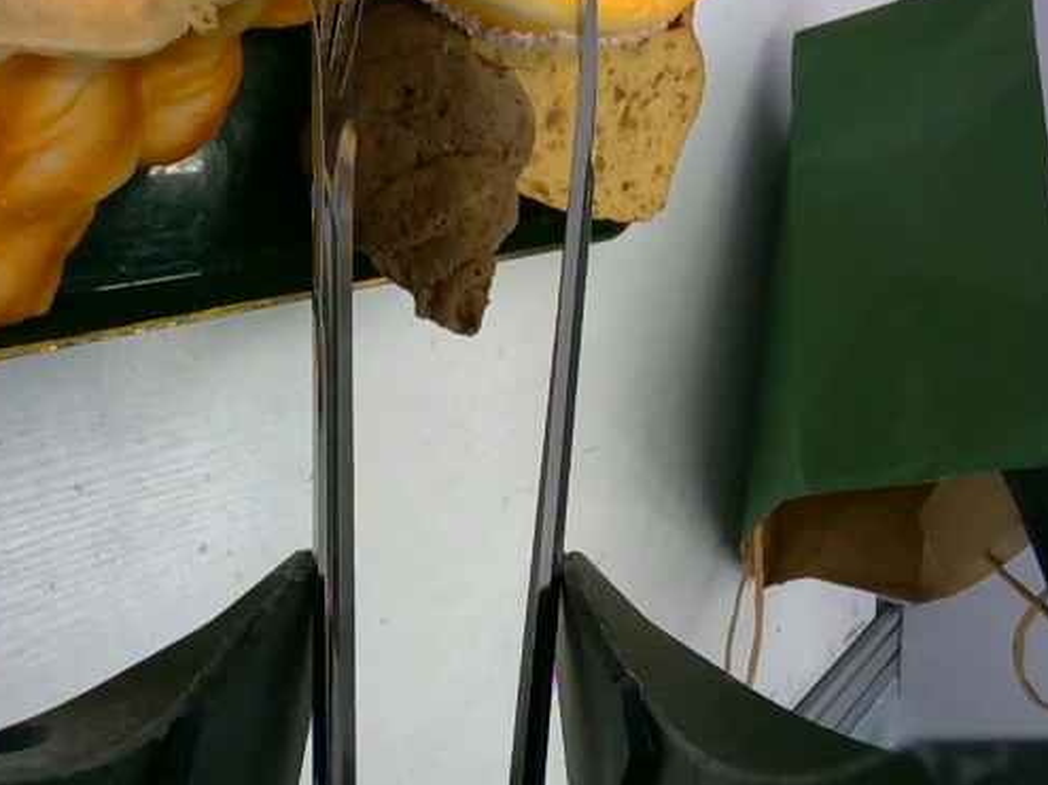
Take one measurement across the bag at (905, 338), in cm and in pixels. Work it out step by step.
Physical span ≈ 29.9 cm
Endpoints: (826, 27), (968, 584)
Span in the image = sqrt((968 - 826)^2 + (584 - 27)^2) = 575 px
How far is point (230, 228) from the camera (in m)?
0.25
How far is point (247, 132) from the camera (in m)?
0.25
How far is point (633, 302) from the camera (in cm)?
40.8
